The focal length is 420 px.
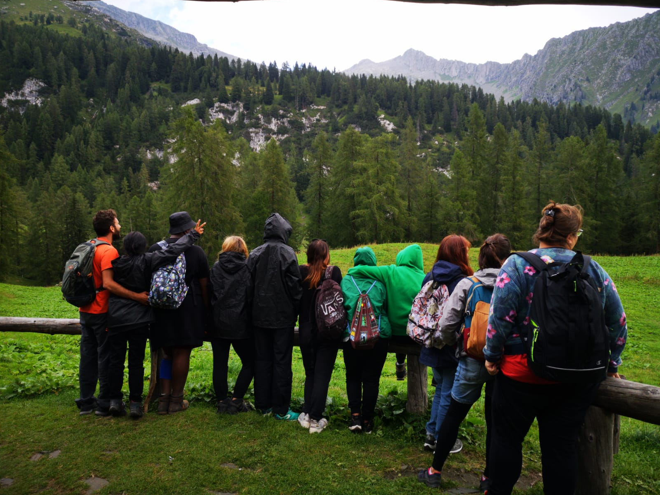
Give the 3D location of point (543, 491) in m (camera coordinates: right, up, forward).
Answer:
(2.06, -2.35, 4.04)

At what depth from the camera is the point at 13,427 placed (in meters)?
5.36

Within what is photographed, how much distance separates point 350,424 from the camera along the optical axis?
17.8 ft

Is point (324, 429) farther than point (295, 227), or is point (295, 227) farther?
point (295, 227)

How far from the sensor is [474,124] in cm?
5421

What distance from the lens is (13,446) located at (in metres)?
4.90

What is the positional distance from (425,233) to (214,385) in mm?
44195

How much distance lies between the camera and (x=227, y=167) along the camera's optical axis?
1508 inches

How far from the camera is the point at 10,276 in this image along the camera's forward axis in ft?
128

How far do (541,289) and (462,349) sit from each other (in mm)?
1348

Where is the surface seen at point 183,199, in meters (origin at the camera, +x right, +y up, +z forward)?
(-12.76, 4.23, 36.50)

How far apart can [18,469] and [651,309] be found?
65.1 feet

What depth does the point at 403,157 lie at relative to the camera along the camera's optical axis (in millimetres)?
52930

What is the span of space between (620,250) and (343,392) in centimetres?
5577

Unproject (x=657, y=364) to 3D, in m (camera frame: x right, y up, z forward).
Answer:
(8.91, -3.17, 11.36)

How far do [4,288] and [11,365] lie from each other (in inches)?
767

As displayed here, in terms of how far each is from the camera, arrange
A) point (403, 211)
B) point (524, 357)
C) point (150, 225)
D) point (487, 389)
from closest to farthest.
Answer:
point (524, 357)
point (487, 389)
point (403, 211)
point (150, 225)

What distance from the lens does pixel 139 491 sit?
4013 millimetres

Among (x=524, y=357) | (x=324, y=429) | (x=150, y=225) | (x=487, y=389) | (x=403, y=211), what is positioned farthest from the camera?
(x=150, y=225)

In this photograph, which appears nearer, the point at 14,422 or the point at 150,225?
the point at 14,422

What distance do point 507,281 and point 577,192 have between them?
4917 centimetres

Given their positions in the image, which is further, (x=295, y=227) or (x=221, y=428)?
(x=295, y=227)

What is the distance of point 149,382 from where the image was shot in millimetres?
6318
